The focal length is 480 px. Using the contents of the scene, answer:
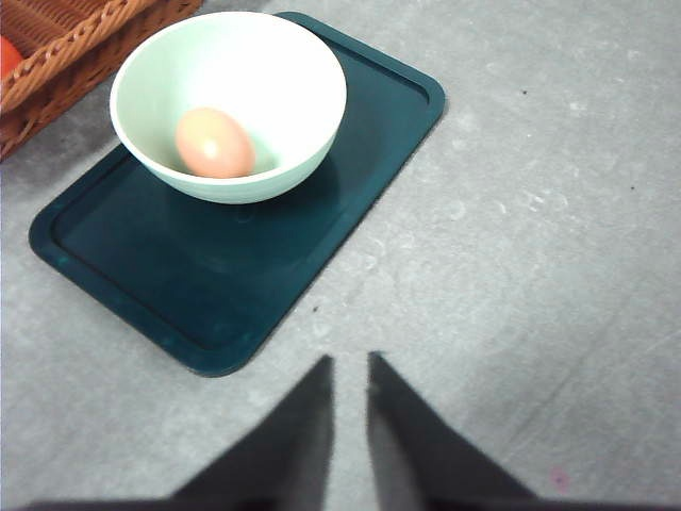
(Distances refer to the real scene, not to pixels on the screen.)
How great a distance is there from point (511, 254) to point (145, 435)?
238mm

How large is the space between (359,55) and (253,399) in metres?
0.27

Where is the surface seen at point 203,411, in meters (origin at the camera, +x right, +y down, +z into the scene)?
(-0.078, 0.084, 0.259)

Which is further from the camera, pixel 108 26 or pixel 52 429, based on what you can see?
pixel 108 26

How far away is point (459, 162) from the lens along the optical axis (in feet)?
1.12

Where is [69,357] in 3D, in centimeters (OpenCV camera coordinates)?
(-15.5, 5.7, 26.9)

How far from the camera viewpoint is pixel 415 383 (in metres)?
0.27

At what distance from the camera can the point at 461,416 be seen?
264 millimetres

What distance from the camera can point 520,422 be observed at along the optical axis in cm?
26.4

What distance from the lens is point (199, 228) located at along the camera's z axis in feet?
1.00

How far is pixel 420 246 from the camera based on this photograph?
1.017ft

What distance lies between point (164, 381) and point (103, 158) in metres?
0.16

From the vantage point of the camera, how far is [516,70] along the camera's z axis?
38.4 centimetres

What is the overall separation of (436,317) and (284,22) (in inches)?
8.19

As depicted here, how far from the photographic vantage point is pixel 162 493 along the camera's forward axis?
24.1 centimetres

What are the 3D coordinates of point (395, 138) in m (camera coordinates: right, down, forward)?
(0.033, -0.083, 0.344)

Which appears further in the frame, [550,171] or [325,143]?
[550,171]

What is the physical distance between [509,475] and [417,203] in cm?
26.0

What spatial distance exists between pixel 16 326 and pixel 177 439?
0.12m

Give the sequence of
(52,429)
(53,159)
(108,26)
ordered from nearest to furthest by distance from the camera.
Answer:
1. (52,429)
2. (108,26)
3. (53,159)

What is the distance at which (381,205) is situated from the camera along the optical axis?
1.057ft

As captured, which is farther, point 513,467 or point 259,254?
point 259,254

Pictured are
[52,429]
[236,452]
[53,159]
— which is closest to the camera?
[236,452]
